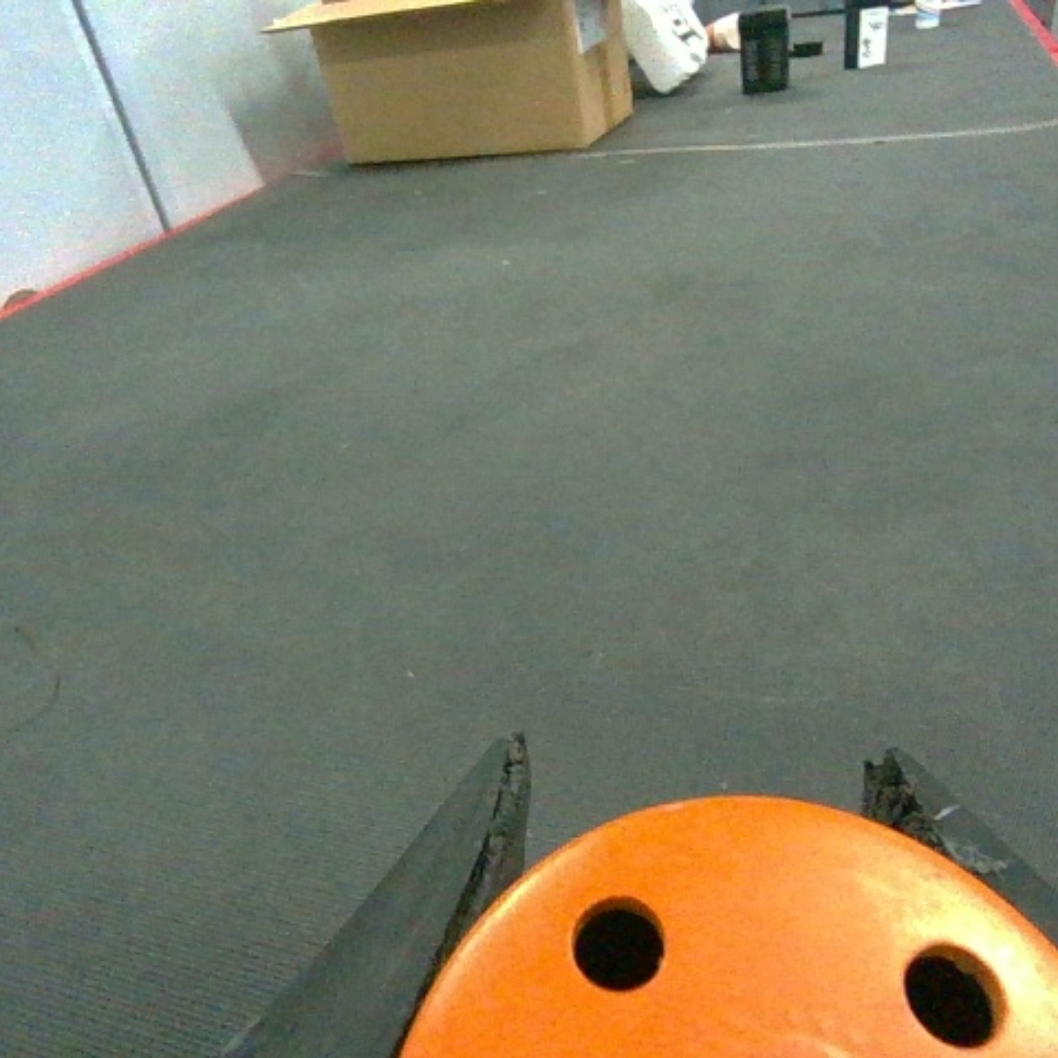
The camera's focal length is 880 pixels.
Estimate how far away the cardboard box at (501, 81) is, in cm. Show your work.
Real size: about 51.5 cm
Edges: (327, 81), (629, 81)
Apparent size = 629 - 327 = 302 px
Depth = focal length * real size / apparent size = 880 * 51.5 / 302 = 150.1 cm
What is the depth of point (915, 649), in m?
0.41
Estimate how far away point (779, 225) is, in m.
0.97
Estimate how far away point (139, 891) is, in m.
0.35
